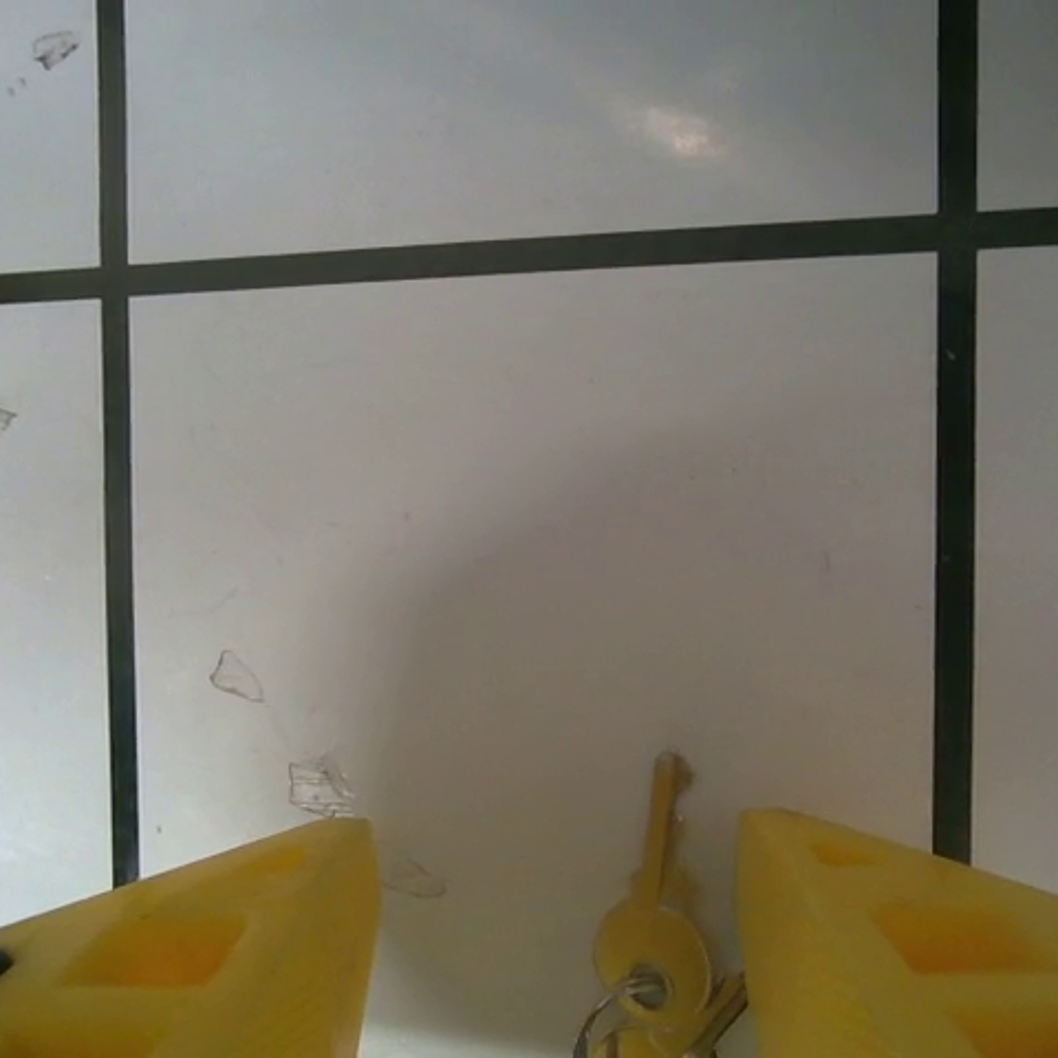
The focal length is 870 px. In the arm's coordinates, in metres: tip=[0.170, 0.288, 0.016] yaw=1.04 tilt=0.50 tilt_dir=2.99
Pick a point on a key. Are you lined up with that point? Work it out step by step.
Key: pixel (653, 893)
Going straight down, the gripper lands at: (567, 834)
Error right in the picture ≈ 0.011 m
Error up in the picture ≈ -0.006 m
Picture right, in the arm's axes = (cos(yaw), sin(yaw)) = (cos(1.04), sin(1.04)) = (0.506, 0.862)
Picture up, in the arm's axes = (-sin(yaw), cos(yaw)) = (-0.862, 0.506)
Move = error right × picture right + error up × picture up = 0.011 × (0.506, 0.862) + (-0.006) × (-0.862, 0.506) = (0.011, 0.006) m
Target = tip + move = (0.170, 0.288) + (0.011, 0.006) = (0.181, 0.294) m
Length of the move = √(0.011² + 0.006²) = 0.013 m
Lined up (within 0.02 m)? 0.013 < 0.02, so yes
